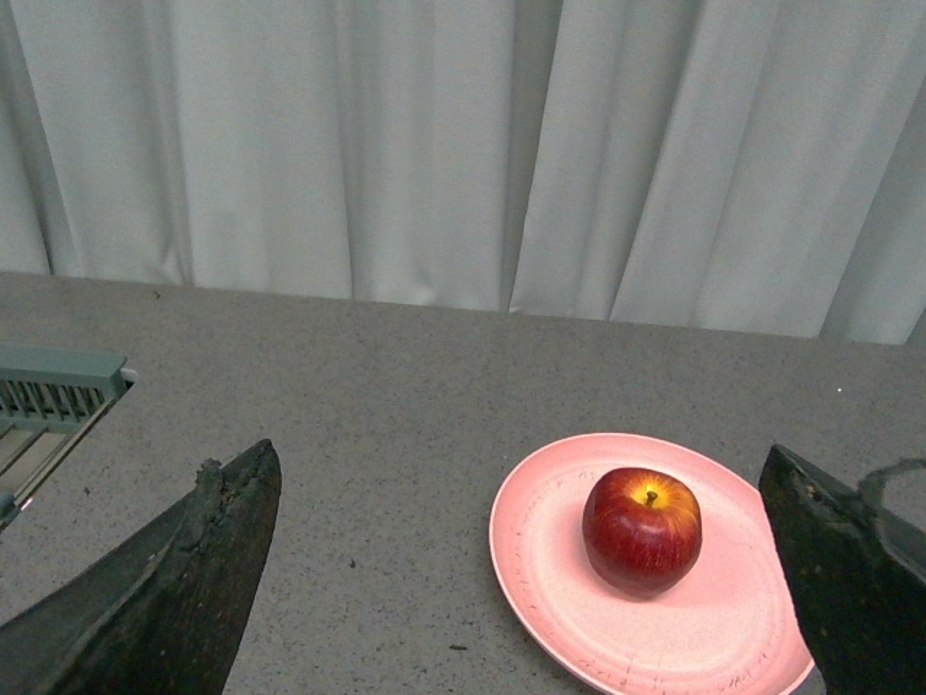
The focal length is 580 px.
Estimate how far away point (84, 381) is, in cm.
58.2
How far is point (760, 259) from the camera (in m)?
0.669
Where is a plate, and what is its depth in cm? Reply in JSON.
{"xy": [550, 565], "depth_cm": 40.7}
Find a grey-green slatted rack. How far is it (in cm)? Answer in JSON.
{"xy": [52, 398], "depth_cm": 60.3}
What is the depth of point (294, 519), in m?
0.439
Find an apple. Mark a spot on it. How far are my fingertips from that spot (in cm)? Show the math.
Where the fingertips would meet: pixel (520, 461), depth ≈ 10.2 cm
Apple: pixel (643, 527), depth ≈ 35.8 cm
Forward = object depth - fingertip depth = 35.8 - 10.2 = 25.6 cm
Right of the fingertips ≈ 10.2 cm
Down from the fingertips ≈ 8.8 cm
Total distance = sqrt(forward^2 + right^2 + down^2) = sqrt(25.6^2 + 10.2^2 + 8.8^2) = 28.9 cm
